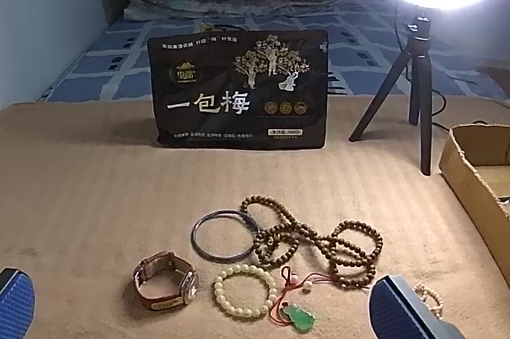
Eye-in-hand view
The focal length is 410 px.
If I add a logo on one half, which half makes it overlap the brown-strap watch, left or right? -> left
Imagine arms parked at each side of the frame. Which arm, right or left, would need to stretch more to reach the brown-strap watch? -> right
